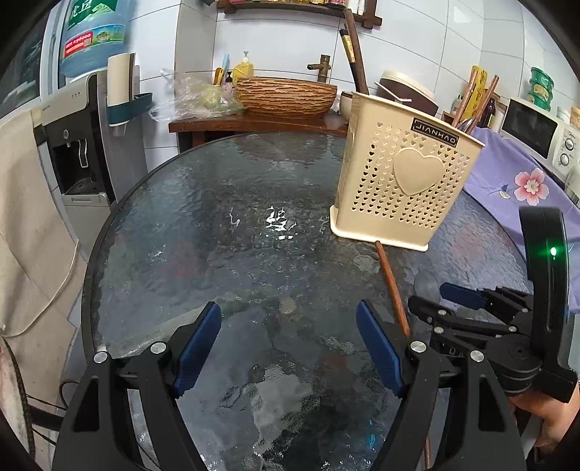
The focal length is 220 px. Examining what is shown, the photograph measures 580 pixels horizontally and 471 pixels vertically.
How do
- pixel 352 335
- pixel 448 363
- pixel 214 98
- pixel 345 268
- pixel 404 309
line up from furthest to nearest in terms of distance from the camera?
pixel 214 98
pixel 345 268
pixel 404 309
pixel 352 335
pixel 448 363

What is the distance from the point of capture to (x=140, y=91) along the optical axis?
0.545 m

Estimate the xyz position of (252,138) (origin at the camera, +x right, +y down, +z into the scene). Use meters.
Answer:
(-0.090, -0.259, 0.498)

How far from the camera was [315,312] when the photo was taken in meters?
0.179

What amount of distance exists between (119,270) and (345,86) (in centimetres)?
117.4

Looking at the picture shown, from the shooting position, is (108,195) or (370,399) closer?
(370,399)

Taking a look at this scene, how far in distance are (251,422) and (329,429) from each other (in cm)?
5.2

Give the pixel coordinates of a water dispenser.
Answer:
(78,144)

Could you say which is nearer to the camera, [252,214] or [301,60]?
[252,214]

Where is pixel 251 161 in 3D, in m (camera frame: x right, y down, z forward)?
(-0.070, -0.152, 0.388)

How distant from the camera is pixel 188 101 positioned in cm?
60.3

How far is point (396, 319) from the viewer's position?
17.8 centimetres

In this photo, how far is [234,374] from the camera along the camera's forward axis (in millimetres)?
133

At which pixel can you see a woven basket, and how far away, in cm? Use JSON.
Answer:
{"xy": [286, 95], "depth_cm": 59.6}

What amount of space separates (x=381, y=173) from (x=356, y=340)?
15.1 cm

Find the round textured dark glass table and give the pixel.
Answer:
(181, 236)

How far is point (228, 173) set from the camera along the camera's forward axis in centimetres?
34.2

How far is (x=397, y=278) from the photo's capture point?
8.43 inches

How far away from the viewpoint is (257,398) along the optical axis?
12.2 centimetres

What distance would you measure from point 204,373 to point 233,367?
22 mm
